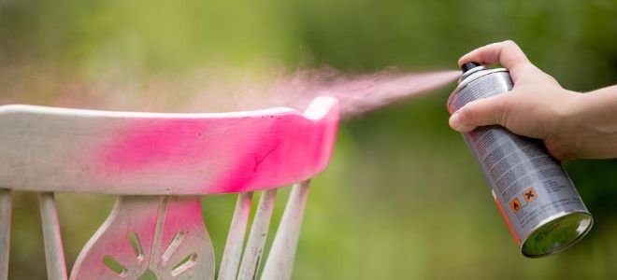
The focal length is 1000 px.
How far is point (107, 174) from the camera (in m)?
0.729
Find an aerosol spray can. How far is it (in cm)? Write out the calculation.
Pixel: (521, 175)
Edge pixels: (463, 66), (564, 247)
Apparent size = √((564 − 463)² + (247 − 66)²) = 207 px
Real size ≈ 17.5 cm
Distance from the camera = focal length × real size ÷ apparent size = 1000 × 17.5 ÷ 207 = 84.5 cm
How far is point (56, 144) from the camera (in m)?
0.715
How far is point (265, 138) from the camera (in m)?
0.771
